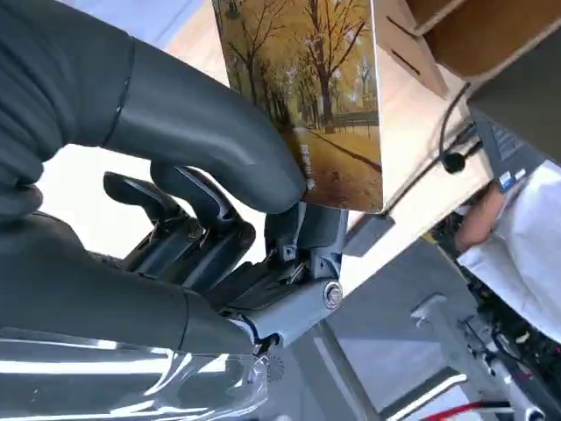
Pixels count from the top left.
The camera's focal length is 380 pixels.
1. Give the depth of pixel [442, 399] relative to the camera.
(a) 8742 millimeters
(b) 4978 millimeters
(b) 4978 millimeters
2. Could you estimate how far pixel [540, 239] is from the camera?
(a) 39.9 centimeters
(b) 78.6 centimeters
(b) 78.6 centimeters
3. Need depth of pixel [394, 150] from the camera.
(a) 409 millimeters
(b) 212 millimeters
(a) 409 millimeters
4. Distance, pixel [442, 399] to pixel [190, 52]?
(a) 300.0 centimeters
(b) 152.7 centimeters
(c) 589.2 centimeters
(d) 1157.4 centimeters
(c) 589.2 centimeters
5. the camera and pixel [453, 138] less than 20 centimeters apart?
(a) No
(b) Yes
(a) No
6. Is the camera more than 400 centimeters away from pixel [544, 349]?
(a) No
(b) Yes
(a) No
